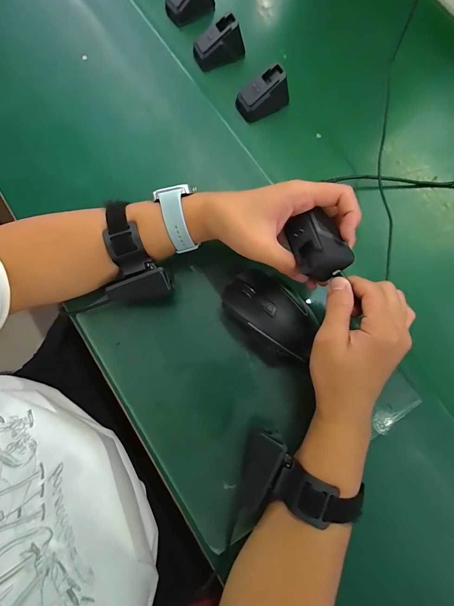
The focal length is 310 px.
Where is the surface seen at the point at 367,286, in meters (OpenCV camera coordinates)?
(0.123, -0.014, 0.268)

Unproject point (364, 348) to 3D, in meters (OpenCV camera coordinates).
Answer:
(0.113, 0.037, 0.251)

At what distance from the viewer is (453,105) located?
542mm

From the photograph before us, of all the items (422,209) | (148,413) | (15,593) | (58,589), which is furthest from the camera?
(148,413)

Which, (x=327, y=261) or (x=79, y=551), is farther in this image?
(x=79, y=551)

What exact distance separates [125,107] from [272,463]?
478mm

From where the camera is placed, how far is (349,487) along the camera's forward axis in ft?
0.85

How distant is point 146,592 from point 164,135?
0.54 m

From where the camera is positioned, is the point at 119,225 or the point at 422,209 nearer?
the point at 119,225

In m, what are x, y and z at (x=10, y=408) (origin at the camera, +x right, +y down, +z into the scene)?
(-0.194, 0.095, 0.275)

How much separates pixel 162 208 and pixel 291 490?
11.17 inches

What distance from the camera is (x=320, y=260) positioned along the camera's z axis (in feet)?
0.86

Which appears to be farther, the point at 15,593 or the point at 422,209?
the point at 422,209

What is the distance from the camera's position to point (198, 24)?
1.487 ft

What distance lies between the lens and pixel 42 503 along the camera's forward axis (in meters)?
0.28

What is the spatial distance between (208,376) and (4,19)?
73.2 cm

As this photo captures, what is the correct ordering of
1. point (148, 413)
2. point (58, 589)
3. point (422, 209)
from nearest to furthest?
point (58, 589) < point (422, 209) < point (148, 413)

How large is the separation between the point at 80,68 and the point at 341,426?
559 mm

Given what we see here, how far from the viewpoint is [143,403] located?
2.503 feet

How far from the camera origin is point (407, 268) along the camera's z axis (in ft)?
1.33

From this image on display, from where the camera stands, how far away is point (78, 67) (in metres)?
0.43

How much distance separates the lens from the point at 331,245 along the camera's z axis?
27.0 centimetres

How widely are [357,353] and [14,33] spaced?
0.63m
